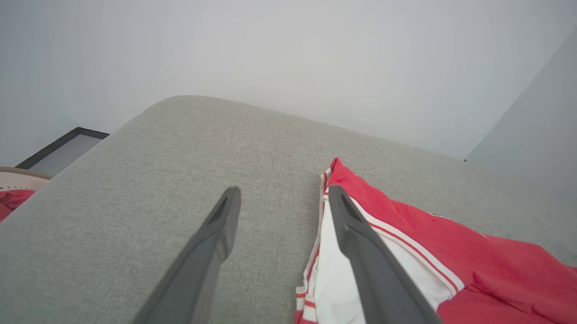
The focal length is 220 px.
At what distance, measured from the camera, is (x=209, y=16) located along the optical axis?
564 mm

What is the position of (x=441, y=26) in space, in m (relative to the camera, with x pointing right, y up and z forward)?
(0.377, 0.360, 0.521)

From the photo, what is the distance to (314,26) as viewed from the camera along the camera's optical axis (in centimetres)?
55.3

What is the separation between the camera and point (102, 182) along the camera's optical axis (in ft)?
0.84

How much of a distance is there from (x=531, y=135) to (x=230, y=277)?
1036 millimetres

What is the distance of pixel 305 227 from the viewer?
0.833 feet

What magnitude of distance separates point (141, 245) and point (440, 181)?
1.471 feet

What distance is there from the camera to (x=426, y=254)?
0.22 m

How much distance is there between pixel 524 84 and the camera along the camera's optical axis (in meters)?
0.58

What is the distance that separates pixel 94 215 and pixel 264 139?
0.24m

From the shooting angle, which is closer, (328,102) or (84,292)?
(84,292)

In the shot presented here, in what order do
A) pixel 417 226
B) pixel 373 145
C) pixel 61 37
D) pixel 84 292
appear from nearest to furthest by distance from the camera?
1. pixel 84 292
2. pixel 417 226
3. pixel 373 145
4. pixel 61 37

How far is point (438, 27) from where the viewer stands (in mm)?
523

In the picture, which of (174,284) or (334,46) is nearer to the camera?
(174,284)

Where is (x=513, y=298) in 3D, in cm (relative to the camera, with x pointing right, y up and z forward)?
(23.1, -12.9, 21.1)

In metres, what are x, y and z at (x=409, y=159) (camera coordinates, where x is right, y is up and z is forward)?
(0.237, 0.026, 0.428)

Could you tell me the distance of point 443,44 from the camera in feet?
1.78

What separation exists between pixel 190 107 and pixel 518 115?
3.211 feet

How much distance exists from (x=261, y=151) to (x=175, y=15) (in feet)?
1.70

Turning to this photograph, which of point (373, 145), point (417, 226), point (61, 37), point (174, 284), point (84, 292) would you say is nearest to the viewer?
point (174, 284)

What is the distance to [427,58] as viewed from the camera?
22.44 inches

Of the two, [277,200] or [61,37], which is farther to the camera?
[61,37]

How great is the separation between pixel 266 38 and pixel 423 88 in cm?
46.3
